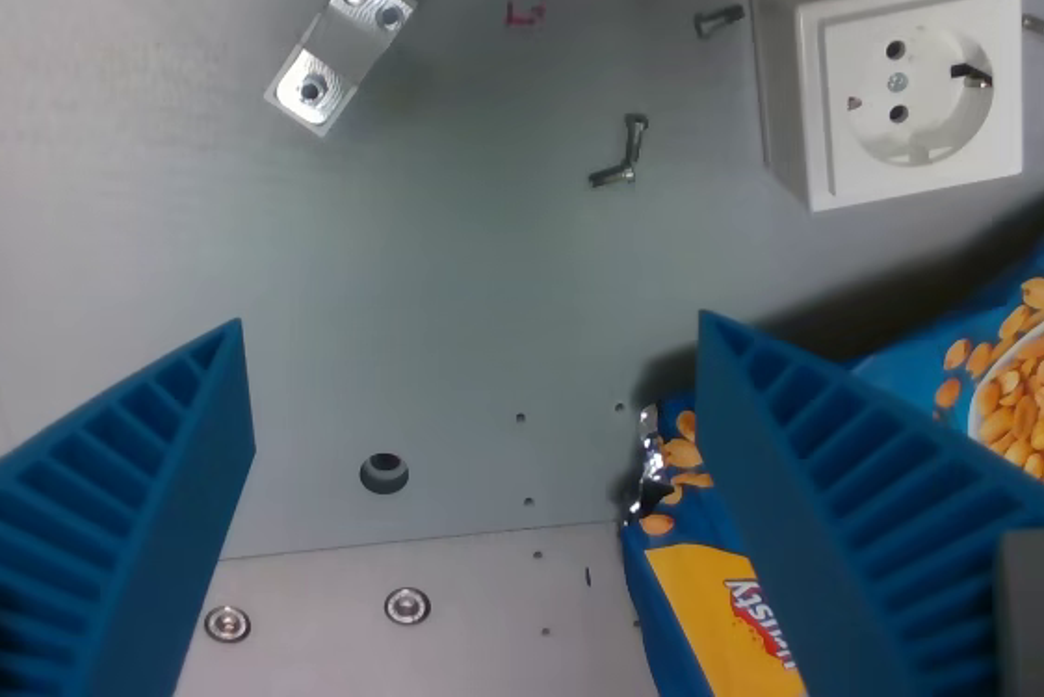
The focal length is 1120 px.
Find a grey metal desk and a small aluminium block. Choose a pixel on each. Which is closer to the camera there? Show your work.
Grey metal desk: at (474, 309), depth: about 40.1 cm
Small aluminium block: at (340, 49), depth: about 33.5 cm
Compare the depths: 33.5 < 40.1
Answer: small aluminium block
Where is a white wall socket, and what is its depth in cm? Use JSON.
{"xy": [894, 77], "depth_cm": 33.3}
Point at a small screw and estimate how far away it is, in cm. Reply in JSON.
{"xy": [719, 23], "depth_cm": 36.0}
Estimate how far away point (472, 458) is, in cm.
42.7
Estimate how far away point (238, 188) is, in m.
0.38
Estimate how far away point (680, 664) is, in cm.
39.9
